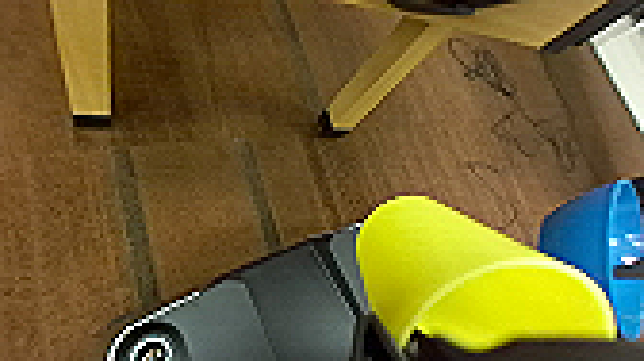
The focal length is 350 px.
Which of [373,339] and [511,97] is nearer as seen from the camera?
[373,339]

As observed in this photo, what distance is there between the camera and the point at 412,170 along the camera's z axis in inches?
50.99

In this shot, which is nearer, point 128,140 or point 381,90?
point 128,140

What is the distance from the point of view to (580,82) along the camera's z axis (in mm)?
2353

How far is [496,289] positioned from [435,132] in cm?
136.9

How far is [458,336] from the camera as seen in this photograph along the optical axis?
0.155 meters

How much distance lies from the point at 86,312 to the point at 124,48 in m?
0.685

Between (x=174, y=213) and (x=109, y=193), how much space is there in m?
0.149

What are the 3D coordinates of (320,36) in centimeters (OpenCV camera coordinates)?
(-0.7, -55.3, 133.5)

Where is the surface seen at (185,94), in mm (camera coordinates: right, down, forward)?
(-388, -247, 993)

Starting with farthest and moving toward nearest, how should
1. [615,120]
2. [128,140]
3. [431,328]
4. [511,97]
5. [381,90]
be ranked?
1. [615,120]
2. [511,97]
3. [381,90]
4. [128,140]
5. [431,328]

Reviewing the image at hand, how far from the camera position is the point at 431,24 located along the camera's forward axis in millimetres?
786

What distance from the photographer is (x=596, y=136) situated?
7.020 ft

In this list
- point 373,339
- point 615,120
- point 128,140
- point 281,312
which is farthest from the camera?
point 615,120

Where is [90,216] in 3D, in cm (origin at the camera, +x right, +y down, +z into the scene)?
(-51.8, 8.1, 77.7)

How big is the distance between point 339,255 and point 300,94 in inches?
25.15

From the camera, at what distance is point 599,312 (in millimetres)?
135

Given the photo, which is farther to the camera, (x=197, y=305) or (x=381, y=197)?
(x=381, y=197)

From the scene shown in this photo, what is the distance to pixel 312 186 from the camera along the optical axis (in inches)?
42.26

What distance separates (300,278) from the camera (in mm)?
719

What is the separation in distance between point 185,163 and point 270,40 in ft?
1.839

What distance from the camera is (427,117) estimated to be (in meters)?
1.456

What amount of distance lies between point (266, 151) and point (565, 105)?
1.988 metres
